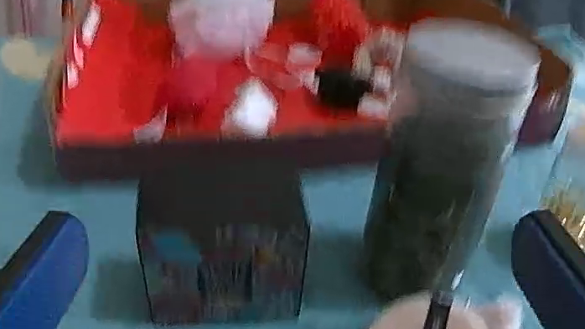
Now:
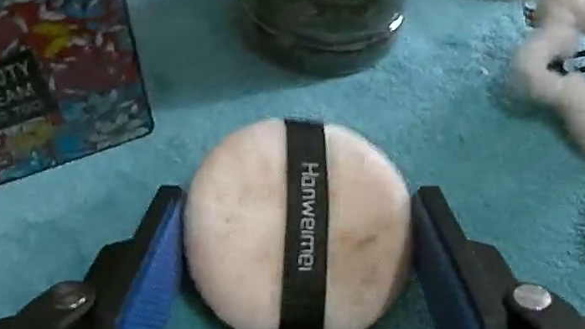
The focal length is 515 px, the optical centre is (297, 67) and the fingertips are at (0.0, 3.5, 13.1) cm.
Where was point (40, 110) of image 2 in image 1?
[241, 293]
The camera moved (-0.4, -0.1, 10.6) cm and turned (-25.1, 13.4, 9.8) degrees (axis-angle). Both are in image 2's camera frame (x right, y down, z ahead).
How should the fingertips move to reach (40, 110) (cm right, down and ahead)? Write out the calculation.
Same point in image 1: (241, 293)
Lens distortion: too large to triangulate
Estimated depth ≈ 11.1 cm
Right of the camera ≈ -6.1 cm
Down from the camera ≈ 1.0 cm
Offset = (right, down, depth) − fingertips = (-6.1, 1.0, 11.1) − (0.0, 3.5, 13.1) = (-6.1, -2.5, -2.0) cm
Between the fingers? no
